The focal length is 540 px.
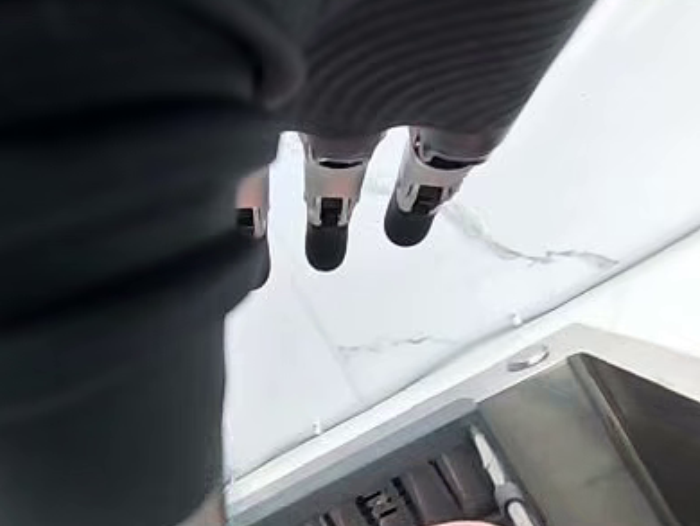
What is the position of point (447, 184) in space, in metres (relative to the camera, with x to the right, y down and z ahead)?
(0.023, -0.019, 0.139)

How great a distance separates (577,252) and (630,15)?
199 millimetres

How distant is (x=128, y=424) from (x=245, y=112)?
38mm

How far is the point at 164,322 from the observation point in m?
0.057

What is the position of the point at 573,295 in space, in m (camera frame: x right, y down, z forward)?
(0.194, 0.030, 0.528)

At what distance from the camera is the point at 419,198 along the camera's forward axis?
15.0 cm

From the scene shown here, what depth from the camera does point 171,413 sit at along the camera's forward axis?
0.062 metres

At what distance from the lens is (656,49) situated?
508 mm

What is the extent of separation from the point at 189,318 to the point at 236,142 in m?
0.021

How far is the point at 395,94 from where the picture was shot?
0.091 meters

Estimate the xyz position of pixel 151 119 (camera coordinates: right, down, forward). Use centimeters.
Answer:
(-2.0, -1.5, 5.3)

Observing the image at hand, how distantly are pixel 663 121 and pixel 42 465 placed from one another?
0.559 m

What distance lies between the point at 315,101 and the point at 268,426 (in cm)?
51.3

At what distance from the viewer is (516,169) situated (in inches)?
20.59

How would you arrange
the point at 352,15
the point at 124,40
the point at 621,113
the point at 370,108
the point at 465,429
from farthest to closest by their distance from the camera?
the point at 621,113, the point at 465,429, the point at 370,108, the point at 352,15, the point at 124,40

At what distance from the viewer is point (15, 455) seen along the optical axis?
0.176 feet

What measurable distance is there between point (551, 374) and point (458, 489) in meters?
0.102

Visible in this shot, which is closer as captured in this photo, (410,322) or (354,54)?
(354,54)

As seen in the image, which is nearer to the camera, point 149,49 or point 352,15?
point 149,49

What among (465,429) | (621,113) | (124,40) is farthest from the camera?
(621,113)

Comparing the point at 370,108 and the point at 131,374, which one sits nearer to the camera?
the point at 131,374

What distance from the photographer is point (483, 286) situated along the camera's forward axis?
1.748 feet

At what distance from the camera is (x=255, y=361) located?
1.816 feet
